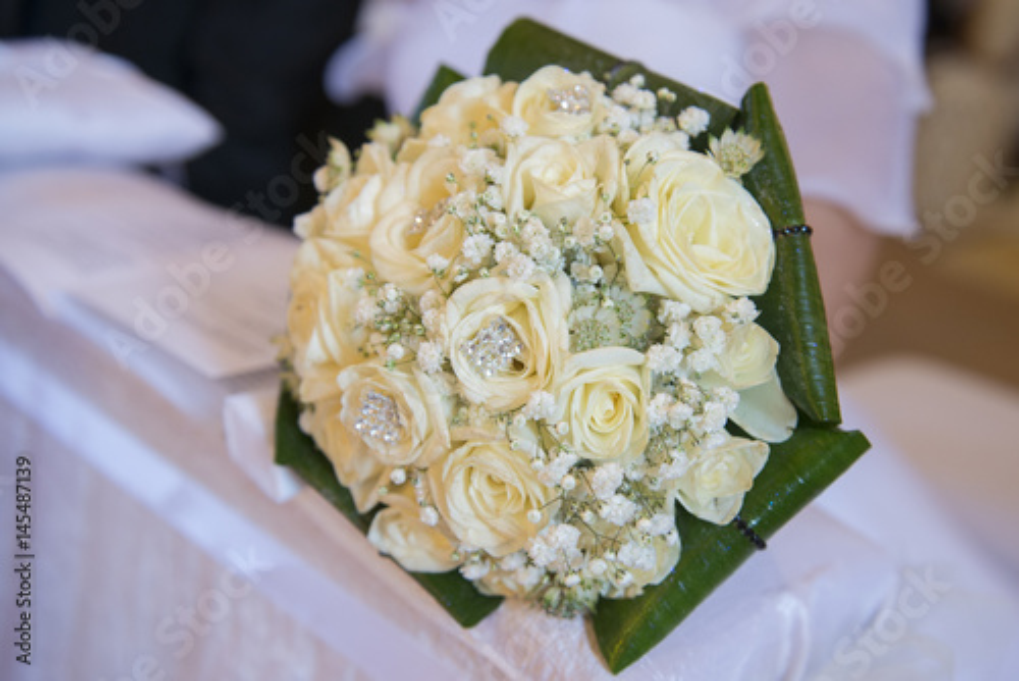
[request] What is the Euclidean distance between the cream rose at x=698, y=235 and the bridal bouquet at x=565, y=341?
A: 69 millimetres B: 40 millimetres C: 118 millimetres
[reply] A
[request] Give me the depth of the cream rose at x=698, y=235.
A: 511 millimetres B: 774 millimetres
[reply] A
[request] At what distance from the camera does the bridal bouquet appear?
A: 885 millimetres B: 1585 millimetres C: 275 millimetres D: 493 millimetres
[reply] D
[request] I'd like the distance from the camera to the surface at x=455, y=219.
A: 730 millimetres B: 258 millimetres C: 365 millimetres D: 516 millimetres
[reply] D
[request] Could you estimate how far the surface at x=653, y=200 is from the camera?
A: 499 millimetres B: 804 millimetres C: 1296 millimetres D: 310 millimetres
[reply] A
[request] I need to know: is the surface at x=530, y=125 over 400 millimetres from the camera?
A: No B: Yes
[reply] B
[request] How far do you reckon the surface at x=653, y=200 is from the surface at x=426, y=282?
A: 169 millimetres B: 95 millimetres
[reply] B
